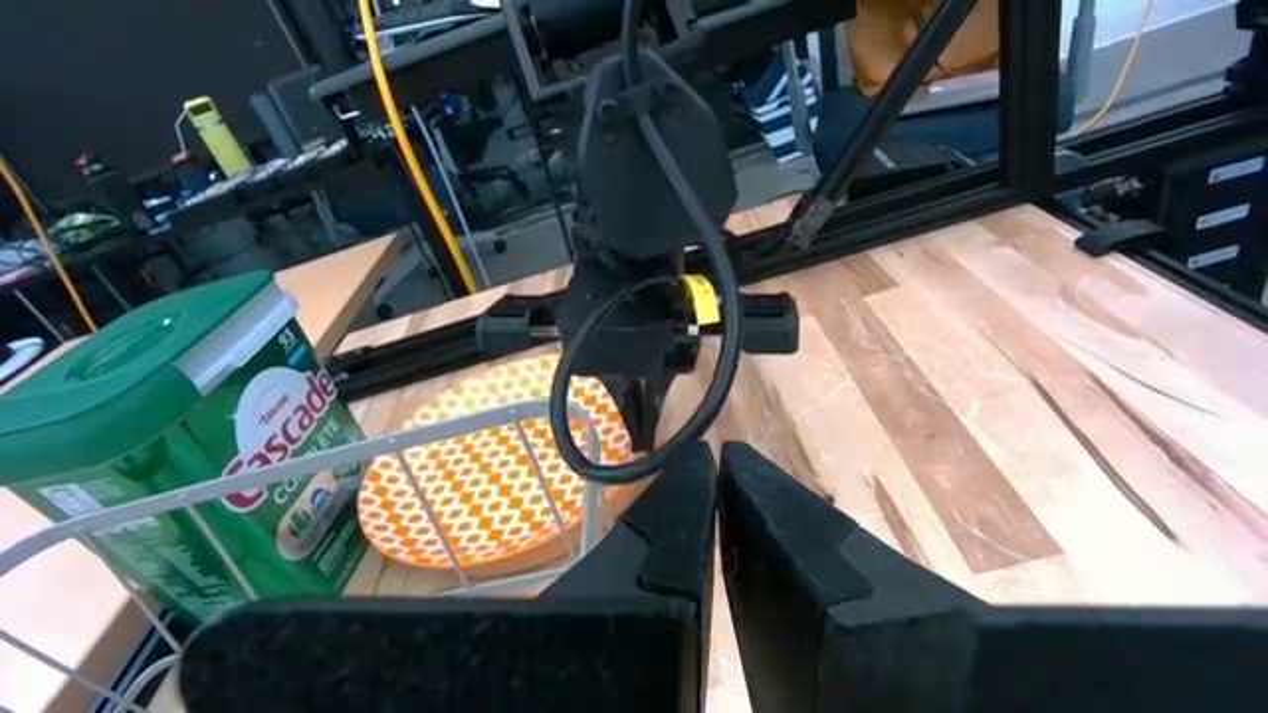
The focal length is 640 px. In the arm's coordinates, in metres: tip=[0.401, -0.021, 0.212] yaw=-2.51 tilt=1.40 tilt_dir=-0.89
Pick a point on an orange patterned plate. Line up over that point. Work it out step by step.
Orange patterned plate: at (472, 468)
Going straight down, the gripper lands: below the picture
Error right in the picture: about -0.180 m
Error up in the picture: about 0.255 m
Picture right, in the arm's axes = (cos(yaw), sin(yaw)) = (cos(-2.51), sin(-2.51)) = (-0.807, -0.590)
Picture up, in the arm's axes = (-sin(yaw), cos(yaw)) = (0.590, -0.807)
Move = error right * picture right + error up * picture up = -0.180 * (-0.807, -0.590) + 0.255 * (0.590, -0.807) = (0.296, -0.100) m
Target = tip + move = (0.401, -0.021) + (0.296, -0.100) = (0.697, -0.121) m
Distance to move = sqrt(0.296^2 + (-0.100)^2) = 0.312 m
Lined up before moving (within 0.02 m)? 0.312 >= 0.02, so no
